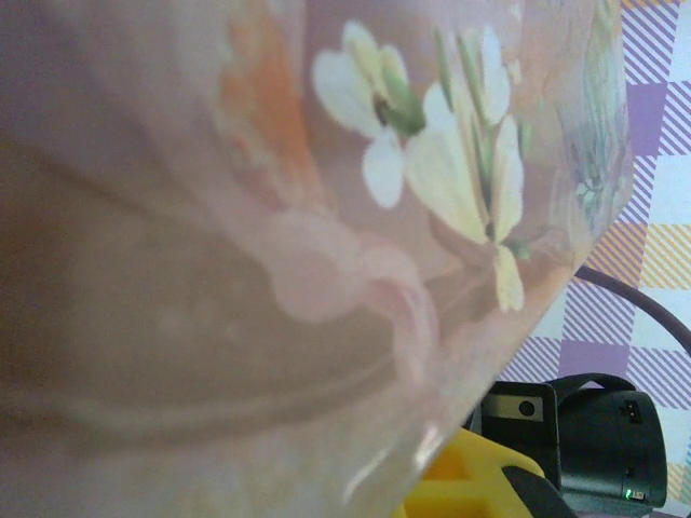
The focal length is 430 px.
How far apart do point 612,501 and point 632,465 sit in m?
0.019

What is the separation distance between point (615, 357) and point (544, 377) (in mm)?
101

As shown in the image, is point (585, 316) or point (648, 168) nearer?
point (648, 168)

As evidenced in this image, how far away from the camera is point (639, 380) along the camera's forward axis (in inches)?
23.62

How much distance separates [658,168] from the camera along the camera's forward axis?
0.538 meters

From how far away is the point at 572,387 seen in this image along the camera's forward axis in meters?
0.225

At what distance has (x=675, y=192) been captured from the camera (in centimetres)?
53.7

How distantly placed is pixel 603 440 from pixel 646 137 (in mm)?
486

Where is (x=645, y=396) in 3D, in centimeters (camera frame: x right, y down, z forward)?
(15.9, 7.1, 21.8)

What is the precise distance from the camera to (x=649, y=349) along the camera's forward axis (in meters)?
0.587

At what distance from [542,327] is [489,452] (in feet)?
2.067

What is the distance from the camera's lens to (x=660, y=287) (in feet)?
1.857

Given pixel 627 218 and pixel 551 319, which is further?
pixel 551 319

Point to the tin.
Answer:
(270, 270)

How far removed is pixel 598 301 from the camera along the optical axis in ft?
1.950

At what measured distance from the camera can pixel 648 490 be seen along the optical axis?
19.7cm

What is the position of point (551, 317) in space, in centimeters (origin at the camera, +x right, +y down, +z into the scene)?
(31.2, 8.5, 62.0)
